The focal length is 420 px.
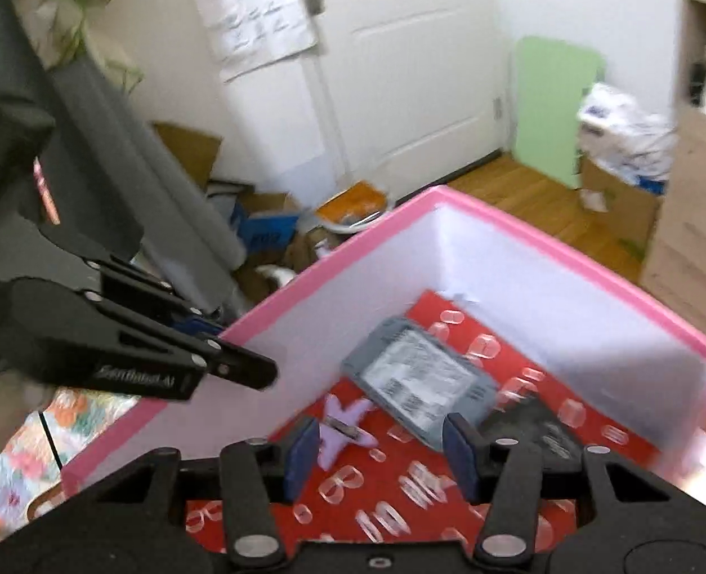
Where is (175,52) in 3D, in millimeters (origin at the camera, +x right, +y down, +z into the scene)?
(-491, -651, 944)

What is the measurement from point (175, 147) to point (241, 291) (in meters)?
0.438

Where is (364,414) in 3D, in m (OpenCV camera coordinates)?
(0.007, 0.084, 0.269)

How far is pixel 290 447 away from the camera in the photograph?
103 millimetres

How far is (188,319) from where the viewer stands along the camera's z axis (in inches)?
8.23

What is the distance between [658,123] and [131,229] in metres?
1.372

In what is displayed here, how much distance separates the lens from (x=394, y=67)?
131.1 centimetres

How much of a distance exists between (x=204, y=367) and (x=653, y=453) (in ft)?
0.837

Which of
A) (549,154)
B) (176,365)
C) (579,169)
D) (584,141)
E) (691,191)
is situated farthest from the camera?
(549,154)

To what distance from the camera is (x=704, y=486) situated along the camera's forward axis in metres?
0.179

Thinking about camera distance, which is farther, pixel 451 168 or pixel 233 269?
pixel 451 168

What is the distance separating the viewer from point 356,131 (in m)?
1.381

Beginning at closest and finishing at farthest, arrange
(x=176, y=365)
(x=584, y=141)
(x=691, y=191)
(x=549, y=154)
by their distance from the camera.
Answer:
(x=176, y=365) → (x=691, y=191) → (x=584, y=141) → (x=549, y=154)

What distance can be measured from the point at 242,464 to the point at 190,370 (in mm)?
87

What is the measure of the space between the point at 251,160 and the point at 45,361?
1.235 metres

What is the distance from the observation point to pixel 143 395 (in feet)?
0.468

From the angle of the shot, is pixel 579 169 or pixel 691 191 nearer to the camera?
pixel 691 191

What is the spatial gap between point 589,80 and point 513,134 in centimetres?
52.3

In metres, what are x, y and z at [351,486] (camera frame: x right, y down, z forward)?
(-0.003, 0.121, 0.235)

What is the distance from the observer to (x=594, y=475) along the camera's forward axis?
0.227 ft

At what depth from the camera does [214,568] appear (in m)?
0.048

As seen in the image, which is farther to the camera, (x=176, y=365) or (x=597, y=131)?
(x=597, y=131)

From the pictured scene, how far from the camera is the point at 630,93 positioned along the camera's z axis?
1110mm
